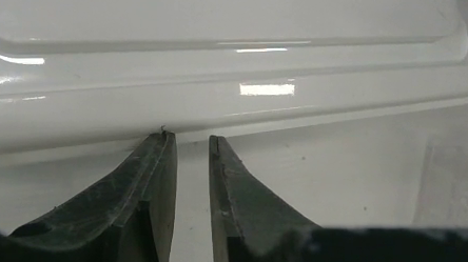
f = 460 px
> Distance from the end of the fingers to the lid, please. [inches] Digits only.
2.4
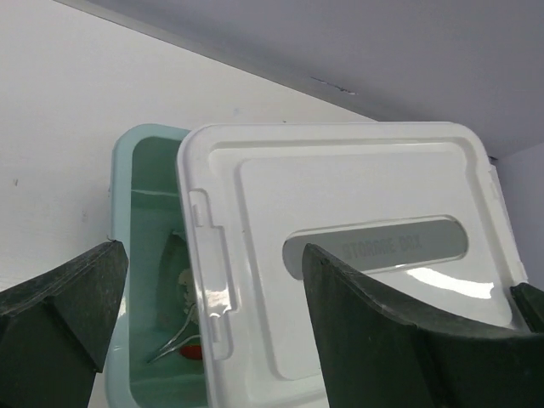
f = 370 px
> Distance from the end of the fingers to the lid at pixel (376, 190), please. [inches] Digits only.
6.9
